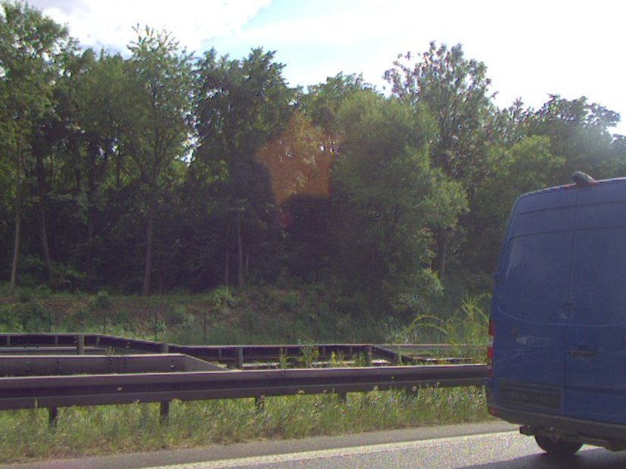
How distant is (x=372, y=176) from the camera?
5187 centimetres

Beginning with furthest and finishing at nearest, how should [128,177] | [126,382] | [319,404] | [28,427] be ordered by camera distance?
[128,177] → [319,404] → [126,382] → [28,427]

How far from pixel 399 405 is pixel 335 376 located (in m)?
0.93

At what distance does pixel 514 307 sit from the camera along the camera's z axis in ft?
21.7

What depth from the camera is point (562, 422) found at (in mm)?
6172

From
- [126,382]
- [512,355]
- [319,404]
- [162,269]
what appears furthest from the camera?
[162,269]

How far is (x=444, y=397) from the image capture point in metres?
7.11

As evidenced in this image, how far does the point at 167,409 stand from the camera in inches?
330

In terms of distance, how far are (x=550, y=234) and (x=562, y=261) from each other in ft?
0.83

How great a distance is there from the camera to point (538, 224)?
6.60 metres

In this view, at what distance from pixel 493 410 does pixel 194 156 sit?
143ft

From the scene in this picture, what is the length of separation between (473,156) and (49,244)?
34.9 metres

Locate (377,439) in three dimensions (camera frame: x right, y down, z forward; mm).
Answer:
(714, 2221, 8447)

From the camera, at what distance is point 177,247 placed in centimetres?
5111

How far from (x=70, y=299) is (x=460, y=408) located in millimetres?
33266

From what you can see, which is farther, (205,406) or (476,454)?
(205,406)

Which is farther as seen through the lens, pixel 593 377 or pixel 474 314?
pixel 474 314

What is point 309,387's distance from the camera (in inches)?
367

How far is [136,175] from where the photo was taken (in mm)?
52094

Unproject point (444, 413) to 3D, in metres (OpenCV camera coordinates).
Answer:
(1.21, 1.61, 7.12)

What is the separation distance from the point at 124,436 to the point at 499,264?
398 centimetres

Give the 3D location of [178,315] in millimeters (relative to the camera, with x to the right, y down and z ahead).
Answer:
(-7031, 4044, 38583)

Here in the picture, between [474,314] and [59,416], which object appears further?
[59,416]
